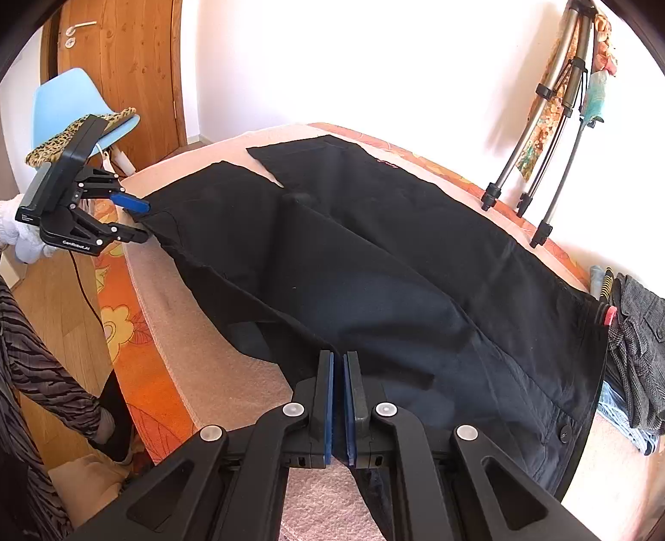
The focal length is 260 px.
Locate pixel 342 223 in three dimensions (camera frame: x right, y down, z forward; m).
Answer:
(0.011, -0.054, 0.301)

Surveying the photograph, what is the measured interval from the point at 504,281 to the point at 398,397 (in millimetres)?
201

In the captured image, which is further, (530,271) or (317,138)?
(317,138)

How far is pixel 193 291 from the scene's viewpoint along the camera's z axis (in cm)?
20.7

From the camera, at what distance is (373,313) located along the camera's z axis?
7.71 inches

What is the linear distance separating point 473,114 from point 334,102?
387mm

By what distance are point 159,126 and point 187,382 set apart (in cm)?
172.7

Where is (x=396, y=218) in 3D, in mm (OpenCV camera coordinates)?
(80, -66, 323)

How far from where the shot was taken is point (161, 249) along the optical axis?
0.253 meters

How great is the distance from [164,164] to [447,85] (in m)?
0.590

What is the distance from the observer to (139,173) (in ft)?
1.320

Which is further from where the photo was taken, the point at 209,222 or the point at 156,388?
the point at 209,222

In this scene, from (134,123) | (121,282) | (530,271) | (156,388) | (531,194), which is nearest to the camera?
(156,388)

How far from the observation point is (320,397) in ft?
0.265

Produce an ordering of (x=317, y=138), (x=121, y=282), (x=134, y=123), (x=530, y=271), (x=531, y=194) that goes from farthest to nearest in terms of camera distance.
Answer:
(x=134, y=123), (x=317, y=138), (x=531, y=194), (x=530, y=271), (x=121, y=282)

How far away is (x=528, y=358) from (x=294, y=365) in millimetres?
212

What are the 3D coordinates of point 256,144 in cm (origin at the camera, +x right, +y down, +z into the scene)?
(-15.9, -26.5, 49.4)

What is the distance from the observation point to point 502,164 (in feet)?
1.353

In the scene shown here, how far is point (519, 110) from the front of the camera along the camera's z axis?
1.072ft

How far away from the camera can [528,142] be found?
12.29 inches

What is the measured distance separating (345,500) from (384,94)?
69.8 cm

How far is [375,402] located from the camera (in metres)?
0.079
